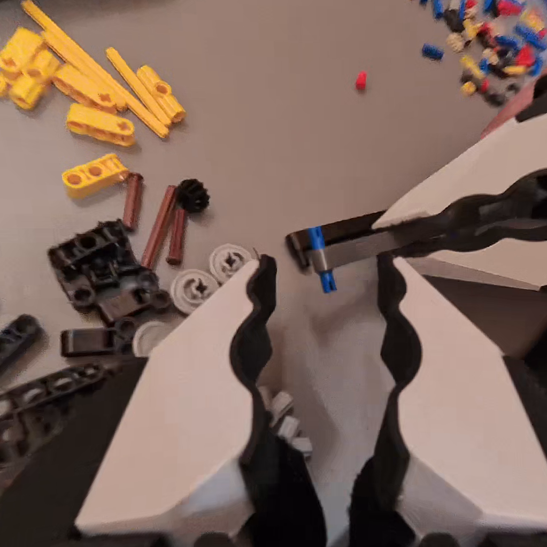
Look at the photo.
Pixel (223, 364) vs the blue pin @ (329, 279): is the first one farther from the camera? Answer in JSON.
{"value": false}
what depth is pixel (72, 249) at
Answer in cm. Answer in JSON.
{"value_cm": 15.7}
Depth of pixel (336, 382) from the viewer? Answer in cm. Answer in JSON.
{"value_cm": 18.0}
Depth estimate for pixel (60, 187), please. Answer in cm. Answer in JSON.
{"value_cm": 17.6}
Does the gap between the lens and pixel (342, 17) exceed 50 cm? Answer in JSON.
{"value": false}
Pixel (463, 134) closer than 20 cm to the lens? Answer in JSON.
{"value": false}
